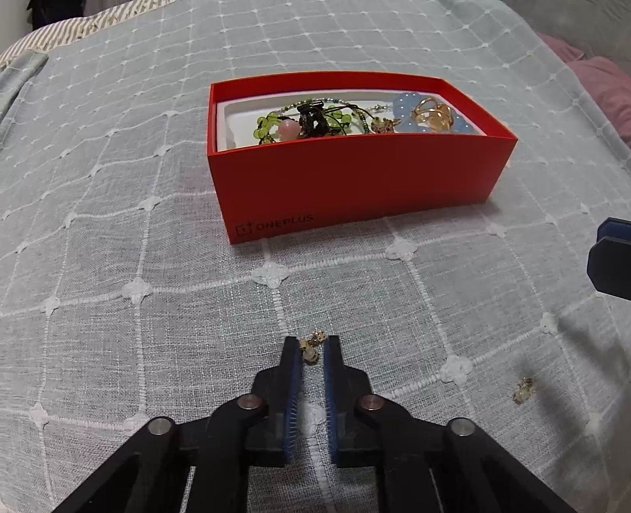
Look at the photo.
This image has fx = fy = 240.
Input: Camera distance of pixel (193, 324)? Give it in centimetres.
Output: Depth: 12.4 cm.
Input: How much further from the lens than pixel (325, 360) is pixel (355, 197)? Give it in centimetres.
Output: Roughly 4.1 cm farther from the camera.
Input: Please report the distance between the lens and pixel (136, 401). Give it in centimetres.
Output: Its depth is about 10.0 cm.
